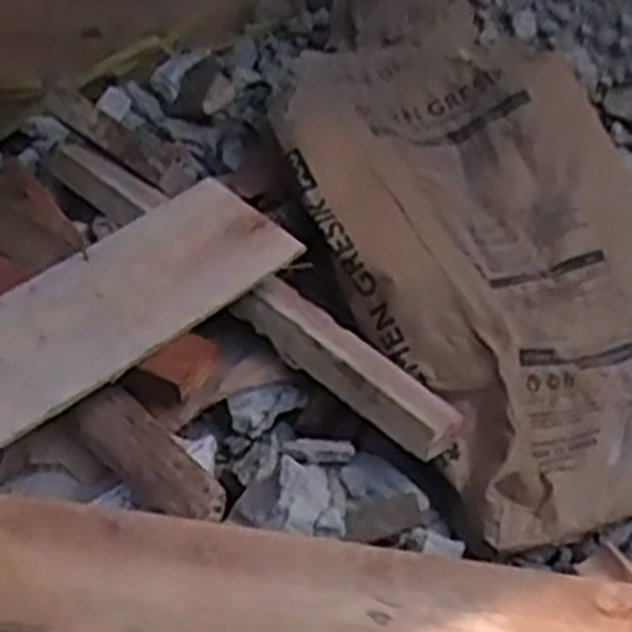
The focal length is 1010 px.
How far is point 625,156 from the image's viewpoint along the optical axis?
46.99 inches

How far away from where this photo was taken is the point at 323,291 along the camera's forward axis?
3.329 feet

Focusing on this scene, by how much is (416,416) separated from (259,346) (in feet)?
0.595

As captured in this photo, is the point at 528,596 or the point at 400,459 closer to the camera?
the point at 528,596

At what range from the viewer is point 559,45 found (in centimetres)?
127.0

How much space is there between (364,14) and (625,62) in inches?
13.07

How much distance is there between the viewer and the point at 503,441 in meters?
0.948

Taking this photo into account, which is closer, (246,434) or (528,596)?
(528,596)

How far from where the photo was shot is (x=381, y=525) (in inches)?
37.15

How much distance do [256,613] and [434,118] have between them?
2.005ft

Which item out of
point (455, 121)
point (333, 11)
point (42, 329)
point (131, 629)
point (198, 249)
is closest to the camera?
point (131, 629)

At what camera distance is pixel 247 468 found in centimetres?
100.4

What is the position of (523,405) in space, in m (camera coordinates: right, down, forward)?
(0.200, 0.086, 0.968)

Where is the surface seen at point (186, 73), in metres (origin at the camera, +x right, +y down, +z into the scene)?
(-0.173, -0.322, 1.385)

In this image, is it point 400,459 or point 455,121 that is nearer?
point 400,459

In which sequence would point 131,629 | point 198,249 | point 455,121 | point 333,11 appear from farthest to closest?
point 333,11, point 455,121, point 198,249, point 131,629

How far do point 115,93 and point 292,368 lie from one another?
0.502 metres

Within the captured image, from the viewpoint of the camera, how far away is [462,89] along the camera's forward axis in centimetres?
118.5

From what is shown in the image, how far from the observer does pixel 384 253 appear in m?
1.004

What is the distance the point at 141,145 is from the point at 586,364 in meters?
0.543

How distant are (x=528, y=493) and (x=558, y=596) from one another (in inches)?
3.95

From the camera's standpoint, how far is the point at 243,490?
96.1cm

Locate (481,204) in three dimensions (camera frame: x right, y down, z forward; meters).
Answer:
(0.183, -0.123, 1.127)
